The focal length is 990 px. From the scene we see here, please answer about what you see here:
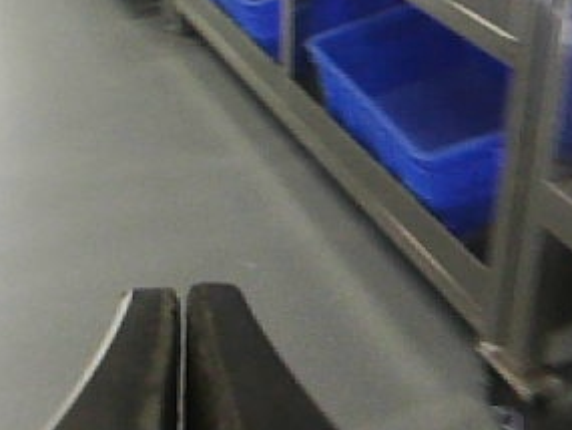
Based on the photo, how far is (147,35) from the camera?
242.3cm

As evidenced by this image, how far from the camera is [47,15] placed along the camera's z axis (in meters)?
2.528

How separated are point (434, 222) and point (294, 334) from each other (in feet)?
0.879

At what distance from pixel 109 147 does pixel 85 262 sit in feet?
1.237

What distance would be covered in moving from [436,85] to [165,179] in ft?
1.726

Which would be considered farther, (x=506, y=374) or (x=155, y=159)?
(x=155, y=159)

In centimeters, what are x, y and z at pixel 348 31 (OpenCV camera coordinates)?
(10.9, -31.8, 172.1)

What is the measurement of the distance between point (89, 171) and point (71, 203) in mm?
113

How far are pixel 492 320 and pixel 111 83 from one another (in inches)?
45.58

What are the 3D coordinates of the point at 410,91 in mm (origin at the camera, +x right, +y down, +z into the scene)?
(215, -215, 1748)

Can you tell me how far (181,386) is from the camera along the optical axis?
4.02 inches

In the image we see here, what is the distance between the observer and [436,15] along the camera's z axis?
4.326 ft

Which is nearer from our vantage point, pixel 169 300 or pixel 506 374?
pixel 169 300

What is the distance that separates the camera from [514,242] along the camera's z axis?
4.169 feet

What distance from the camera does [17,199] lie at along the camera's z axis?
1803 millimetres

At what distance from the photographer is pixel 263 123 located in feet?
6.762

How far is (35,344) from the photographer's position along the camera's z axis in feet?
4.869

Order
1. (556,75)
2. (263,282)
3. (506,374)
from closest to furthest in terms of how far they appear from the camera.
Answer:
(556,75), (506,374), (263,282)

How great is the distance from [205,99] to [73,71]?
34.4 centimetres

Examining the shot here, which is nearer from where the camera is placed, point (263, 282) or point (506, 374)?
point (506, 374)

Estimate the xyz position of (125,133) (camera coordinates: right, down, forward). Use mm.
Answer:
(-328, -165, 2021)

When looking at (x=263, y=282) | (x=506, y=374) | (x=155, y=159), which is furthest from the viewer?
(x=155, y=159)

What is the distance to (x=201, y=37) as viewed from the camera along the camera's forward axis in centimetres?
241.2
